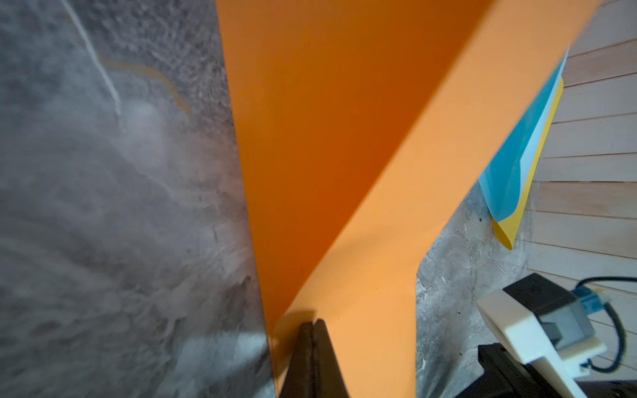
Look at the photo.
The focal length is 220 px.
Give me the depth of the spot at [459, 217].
194 mm

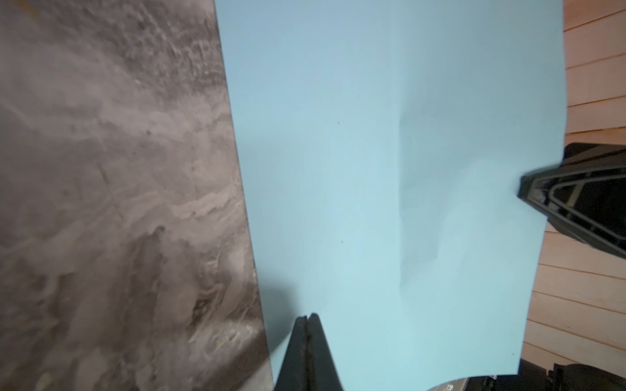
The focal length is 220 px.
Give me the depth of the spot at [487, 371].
168 mm

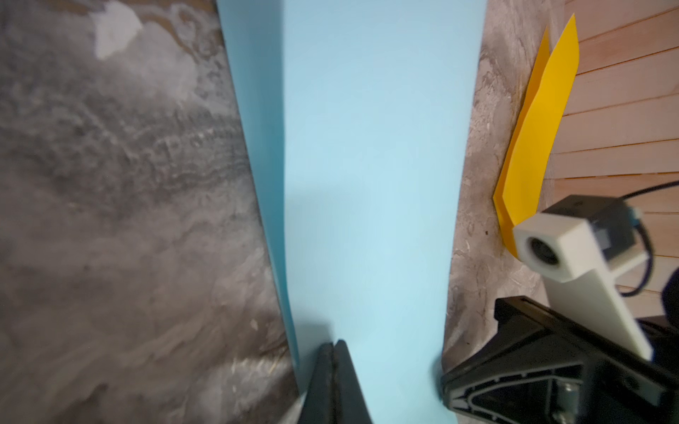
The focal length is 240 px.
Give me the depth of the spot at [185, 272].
63 mm

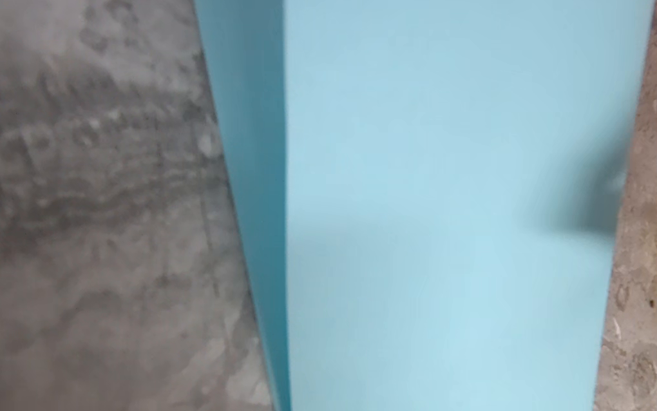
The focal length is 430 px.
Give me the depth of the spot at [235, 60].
73 mm

